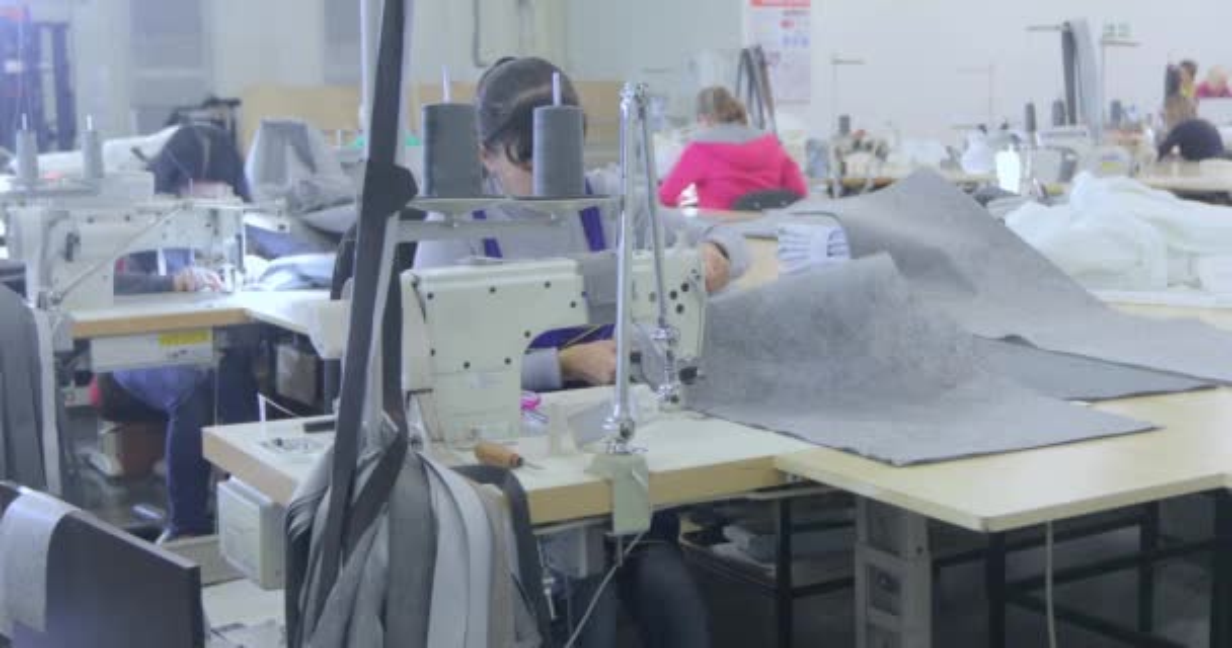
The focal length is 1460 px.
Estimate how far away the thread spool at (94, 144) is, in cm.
361.5
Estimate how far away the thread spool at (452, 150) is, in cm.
163.1
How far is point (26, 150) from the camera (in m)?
3.557
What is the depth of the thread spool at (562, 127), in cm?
179.7
